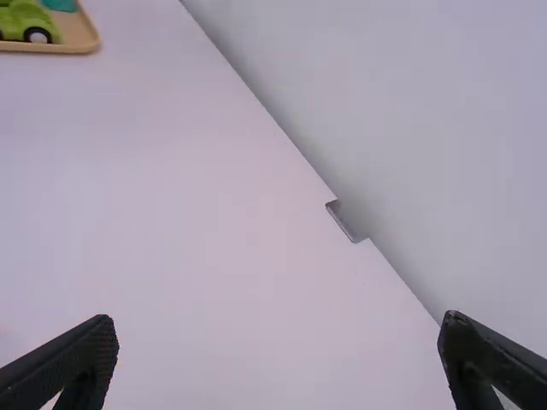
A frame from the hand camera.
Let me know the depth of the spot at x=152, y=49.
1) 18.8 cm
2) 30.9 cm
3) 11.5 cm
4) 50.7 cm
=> 4
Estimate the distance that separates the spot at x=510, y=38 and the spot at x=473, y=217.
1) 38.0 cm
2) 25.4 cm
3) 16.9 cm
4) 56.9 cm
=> 3
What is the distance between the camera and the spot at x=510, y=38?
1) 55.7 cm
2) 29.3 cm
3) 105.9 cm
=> 2
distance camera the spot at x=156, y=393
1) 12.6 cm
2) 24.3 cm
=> 2
